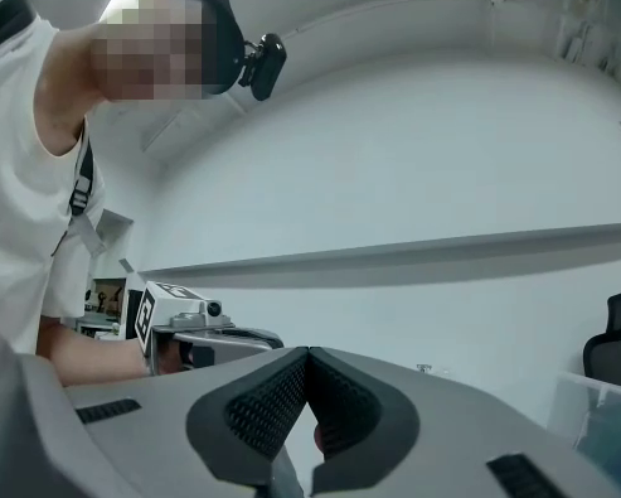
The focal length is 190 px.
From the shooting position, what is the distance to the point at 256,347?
5.14 inches

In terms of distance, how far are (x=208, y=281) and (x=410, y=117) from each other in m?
1.74

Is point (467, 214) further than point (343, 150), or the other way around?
point (343, 150)

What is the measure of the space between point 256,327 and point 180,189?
67.25 inches

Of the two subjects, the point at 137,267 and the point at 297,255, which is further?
the point at 137,267

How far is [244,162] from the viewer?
1359 mm

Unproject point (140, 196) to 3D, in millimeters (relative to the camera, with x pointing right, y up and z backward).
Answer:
(-2250, 731, -1996)

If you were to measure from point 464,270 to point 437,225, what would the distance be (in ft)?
0.81

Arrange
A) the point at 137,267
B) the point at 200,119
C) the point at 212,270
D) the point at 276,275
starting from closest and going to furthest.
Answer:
the point at 276,275 → the point at 212,270 → the point at 200,119 → the point at 137,267

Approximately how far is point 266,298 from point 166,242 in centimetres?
131.2

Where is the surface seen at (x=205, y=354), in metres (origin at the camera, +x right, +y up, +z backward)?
(-0.084, -0.084, -0.128)

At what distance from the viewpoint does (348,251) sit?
831mm

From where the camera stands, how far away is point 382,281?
0.83 m

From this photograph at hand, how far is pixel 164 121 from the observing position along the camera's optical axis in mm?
1760

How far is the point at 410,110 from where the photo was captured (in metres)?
0.86

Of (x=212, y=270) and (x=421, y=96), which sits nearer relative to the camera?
(x=421, y=96)

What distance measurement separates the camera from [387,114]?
0.92 metres

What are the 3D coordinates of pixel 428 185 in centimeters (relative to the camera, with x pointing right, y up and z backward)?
(49.8, 27.1, -71.1)

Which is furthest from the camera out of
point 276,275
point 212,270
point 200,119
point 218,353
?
point 200,119

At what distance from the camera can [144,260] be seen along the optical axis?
1.84m

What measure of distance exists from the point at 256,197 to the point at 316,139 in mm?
522

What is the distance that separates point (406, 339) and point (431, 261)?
0.36 meters

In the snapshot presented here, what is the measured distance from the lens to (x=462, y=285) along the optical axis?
2.181 feet
